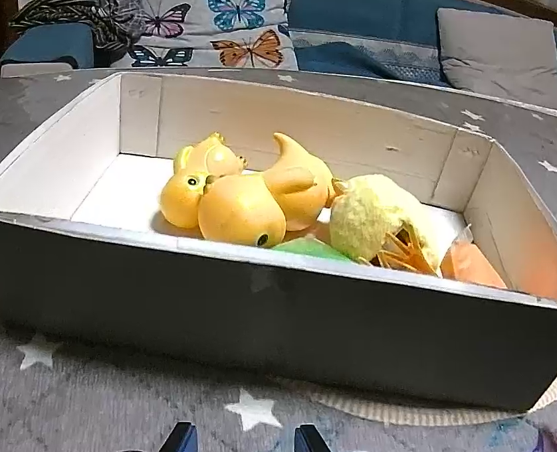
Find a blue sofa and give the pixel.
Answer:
(377, 26)

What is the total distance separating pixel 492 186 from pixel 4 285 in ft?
1.006

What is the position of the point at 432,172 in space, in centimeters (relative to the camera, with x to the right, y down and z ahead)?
(11.4, -4.2, 35.4)

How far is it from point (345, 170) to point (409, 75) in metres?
1.727

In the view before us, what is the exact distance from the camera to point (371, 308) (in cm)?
18.6

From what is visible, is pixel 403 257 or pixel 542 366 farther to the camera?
pixel 403 257

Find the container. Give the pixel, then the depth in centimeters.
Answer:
(277, 324), 19.7 centimeters

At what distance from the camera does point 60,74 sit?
0.542 m

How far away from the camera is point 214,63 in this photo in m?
1.501

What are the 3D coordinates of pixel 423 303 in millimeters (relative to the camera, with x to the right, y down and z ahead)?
(56, 28, 182)

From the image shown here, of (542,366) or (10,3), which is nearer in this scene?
(542,366)

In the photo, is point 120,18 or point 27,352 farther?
point 120,18

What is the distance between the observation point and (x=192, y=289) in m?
0.188

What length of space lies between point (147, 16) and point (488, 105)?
3.875 ft

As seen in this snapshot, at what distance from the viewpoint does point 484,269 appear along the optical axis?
23.2 cm

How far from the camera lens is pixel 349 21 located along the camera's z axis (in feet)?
6.079

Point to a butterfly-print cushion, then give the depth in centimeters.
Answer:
[224,22], 152.0 centimeters

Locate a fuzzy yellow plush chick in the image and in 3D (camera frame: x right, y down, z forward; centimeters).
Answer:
(370,225), at (4.7, -0.1, 24.8)

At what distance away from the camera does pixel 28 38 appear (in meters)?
1.175

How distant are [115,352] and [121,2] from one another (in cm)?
143.4

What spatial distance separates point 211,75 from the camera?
56.1 centimetres
